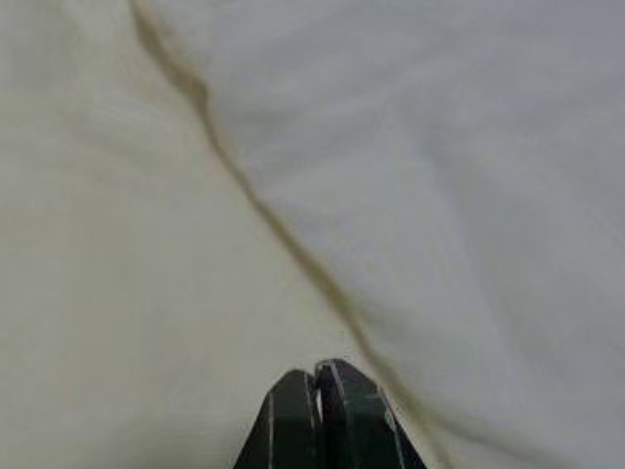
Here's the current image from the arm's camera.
Input: What distance separates the surface at 622,4 from the camera?
Output: I'd say 0.242 m.
Input: Would you say the surface at 558,4 is behind the surface at 481,305, depth-wise, from the camera's view? Write 1 for yes and 0 for no.
Output: 1
Input: depth from camera for the surface at 318,199
Output: Roughly 0.219 m.
Input: What's the distance to the surface at 102,288 from the camera position?
Output: Maybe 0.191 m.
Input: Give me the depth of the surface at 224,323.
Output: It's about 0.194 m away.
Input: So how far away from us is the surface at 135,155 in this picture?
Output: It's roughly 0.222 m from the lens.
